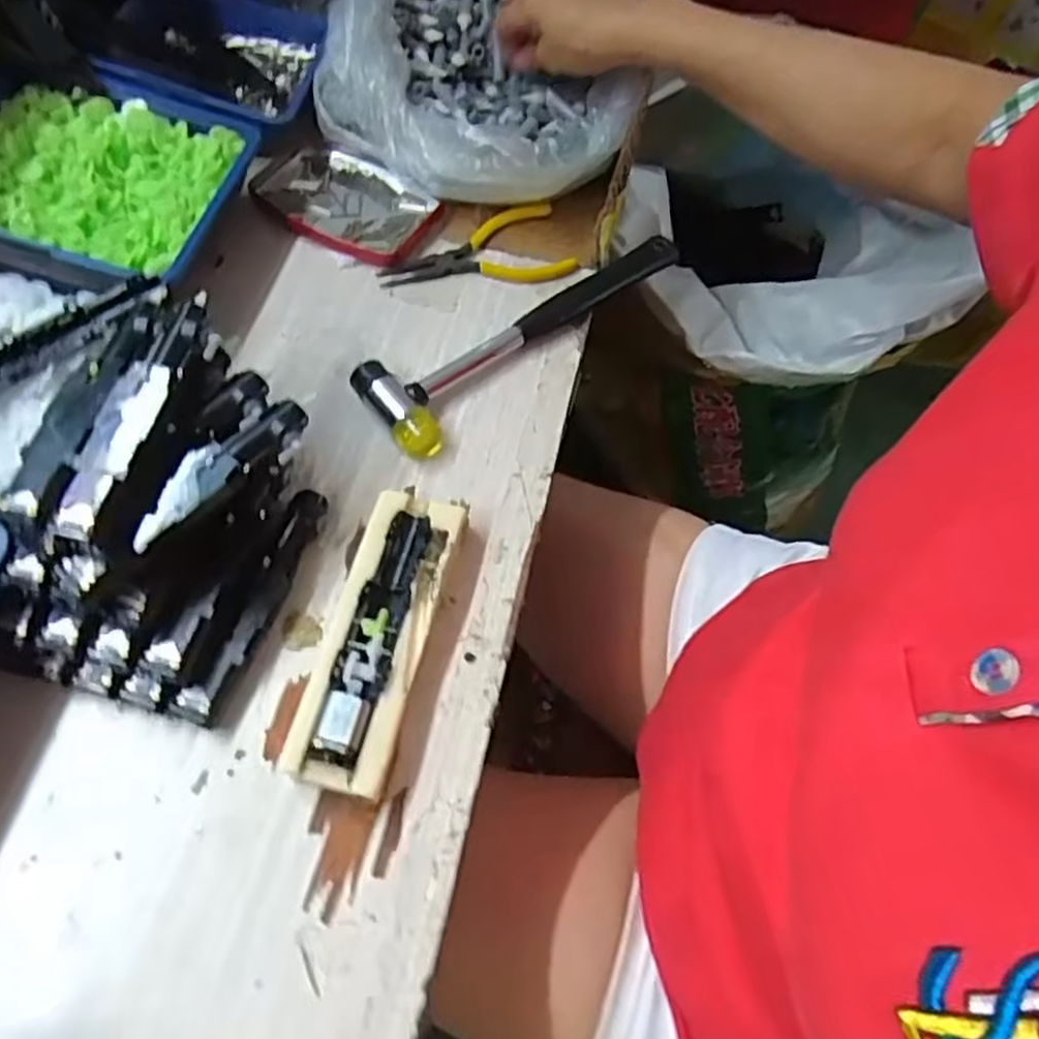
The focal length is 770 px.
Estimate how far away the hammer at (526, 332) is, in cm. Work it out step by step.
Opposite edges: (400, 451), (666, 239)
Physical size across the line of sight ≈ 21.1 cm
Size in pixels = √((666 - 400)² + (451 - 239)²) = 340 px
Depth = focal length × physical size / size in pixels = 770 × 21.1 / 340 = 47.8 cm
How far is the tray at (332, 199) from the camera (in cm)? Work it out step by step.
Opposite edges: (263, 169), (421, 240)
Physical size across the line of sight ≈ 12.0 cm
Size in pixels = √((421 - 263)² + (240 - 169)²) = 173 px
Depth = focal length × physical size / size in pixels = 770 × 12.0 / 173 = 53.4 cm
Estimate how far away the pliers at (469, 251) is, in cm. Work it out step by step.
Opposite edges: (380, 278), (584, 266)
Physical size across the line of sight ≈ 13.5 cm
Size in pixels = √((584 - 380)² + (278 - 266)²) = 204 px
Depth = focal length × physical size / size in pixels = 770 × 13.5 / 204 = 51.0 cm
